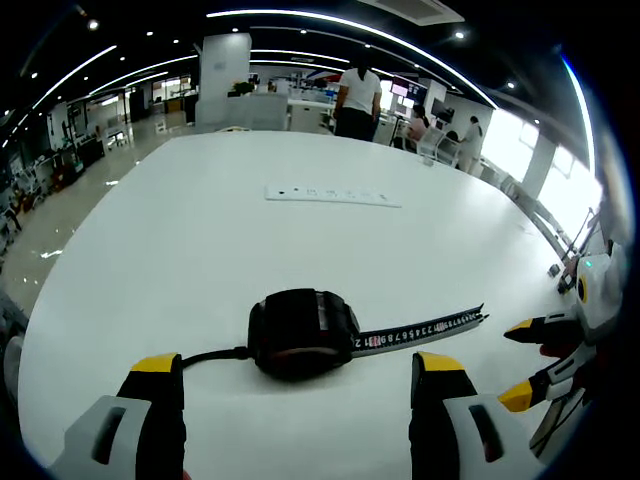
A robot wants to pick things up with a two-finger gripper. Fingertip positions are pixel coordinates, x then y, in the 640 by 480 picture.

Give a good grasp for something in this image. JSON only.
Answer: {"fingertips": [[292, 285], [308, 387]]}

